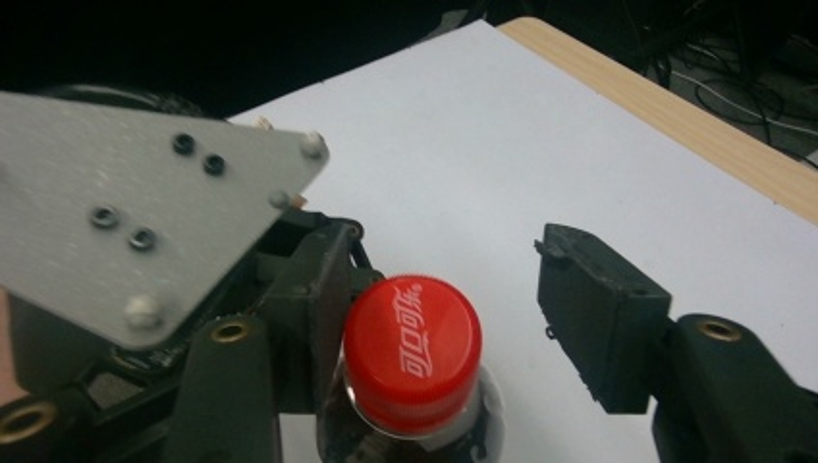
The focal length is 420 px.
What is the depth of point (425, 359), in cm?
8.1
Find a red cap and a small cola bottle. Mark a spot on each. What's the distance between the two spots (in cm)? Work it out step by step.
Red cap: pixel (413, 336), depth ≈ 8.4 cm
Small cola bottle: pixel (413, 408), depth ≈ 7.7 cm
Difference across the image ≈ 1.2 cm
Depth difference = 8.4 - 7.7 = 0.7 cm
Distance = √(difference across the image² + depth difference²) = √(1.2² + 0.7²) = 1.4 cm
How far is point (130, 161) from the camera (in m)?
0.07
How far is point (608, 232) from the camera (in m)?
0.34
